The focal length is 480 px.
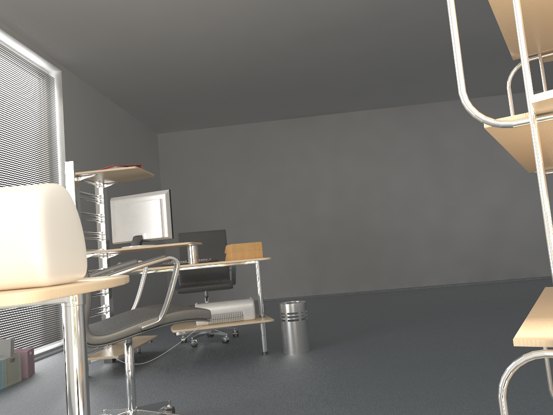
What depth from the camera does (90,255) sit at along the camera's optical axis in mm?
3516

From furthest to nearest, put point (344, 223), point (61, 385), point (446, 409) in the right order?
point (344, 223) → point (61, 385) → point (446, 409)

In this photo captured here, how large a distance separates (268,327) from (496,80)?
5007mm

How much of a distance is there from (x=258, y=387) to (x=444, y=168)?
6.00m

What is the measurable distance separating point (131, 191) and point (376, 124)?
4048 mm

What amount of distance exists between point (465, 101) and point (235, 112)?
279 inches

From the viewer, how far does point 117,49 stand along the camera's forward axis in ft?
16.3

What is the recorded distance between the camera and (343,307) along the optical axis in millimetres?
6077

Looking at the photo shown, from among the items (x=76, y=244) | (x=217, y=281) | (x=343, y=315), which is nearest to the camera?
(x=76, y=244)

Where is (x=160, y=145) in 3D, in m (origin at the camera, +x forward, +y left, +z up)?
(8.25, 2.01, 1.08)

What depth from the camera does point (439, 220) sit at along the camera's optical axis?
7.71 metres

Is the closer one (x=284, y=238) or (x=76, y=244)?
(x=76, y=244)

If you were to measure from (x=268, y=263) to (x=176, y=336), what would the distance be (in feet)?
10.4

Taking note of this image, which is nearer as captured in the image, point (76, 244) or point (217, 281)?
point (76, 244)

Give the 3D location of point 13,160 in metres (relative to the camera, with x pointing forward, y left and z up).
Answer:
(4.33, 2.38, 0.43)

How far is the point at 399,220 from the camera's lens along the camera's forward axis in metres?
7.77

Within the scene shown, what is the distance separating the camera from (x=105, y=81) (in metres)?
5.76

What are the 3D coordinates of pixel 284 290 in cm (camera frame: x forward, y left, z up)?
(784, -14, -136)

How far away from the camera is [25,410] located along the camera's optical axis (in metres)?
2.71

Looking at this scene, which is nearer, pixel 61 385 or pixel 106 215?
pixel 61 385

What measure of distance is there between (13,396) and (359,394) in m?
2.20

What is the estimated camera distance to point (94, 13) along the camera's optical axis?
4.21 meters

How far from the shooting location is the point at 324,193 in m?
7.92
